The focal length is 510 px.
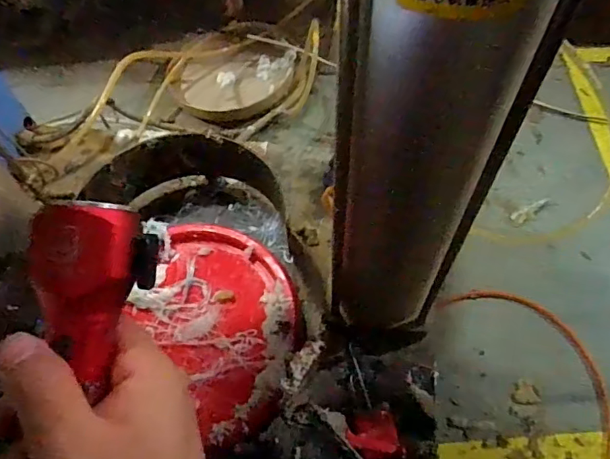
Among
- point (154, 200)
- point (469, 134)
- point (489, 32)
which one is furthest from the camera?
point (154, 200)

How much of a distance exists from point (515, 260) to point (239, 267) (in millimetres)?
553

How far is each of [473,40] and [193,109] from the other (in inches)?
36.72

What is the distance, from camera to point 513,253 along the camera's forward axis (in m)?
0.963

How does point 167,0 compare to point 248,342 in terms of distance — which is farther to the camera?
point 167,0

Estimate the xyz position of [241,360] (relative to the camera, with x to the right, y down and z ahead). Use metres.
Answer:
(-0.080, 0.166, 0.645)

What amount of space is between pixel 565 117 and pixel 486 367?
0.576m

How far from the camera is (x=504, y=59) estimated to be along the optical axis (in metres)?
0.288

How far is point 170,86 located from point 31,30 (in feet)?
1.174

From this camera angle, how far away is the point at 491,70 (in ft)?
0.972

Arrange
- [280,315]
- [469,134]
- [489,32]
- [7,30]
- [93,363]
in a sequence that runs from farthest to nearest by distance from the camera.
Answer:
[7,30]
[280,315]
[469,134]
[489,32]
[93,363]

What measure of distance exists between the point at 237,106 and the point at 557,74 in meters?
0.704

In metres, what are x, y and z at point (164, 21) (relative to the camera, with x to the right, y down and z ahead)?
(-0.348, -0.517, 1.258)

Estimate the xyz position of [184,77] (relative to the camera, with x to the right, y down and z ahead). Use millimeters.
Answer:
(-277, -349, 1165)

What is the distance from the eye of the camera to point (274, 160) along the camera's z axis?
838mm

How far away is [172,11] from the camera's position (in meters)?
1.250

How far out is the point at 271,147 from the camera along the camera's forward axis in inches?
33.54

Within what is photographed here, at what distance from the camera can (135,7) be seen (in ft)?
4.031

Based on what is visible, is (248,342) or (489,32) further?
(248,342)

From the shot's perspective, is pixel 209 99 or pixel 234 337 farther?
pixel 209 99

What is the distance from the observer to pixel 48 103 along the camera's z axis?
126.9cm

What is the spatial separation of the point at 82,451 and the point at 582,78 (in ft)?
3.954

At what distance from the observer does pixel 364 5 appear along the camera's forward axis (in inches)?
10.56
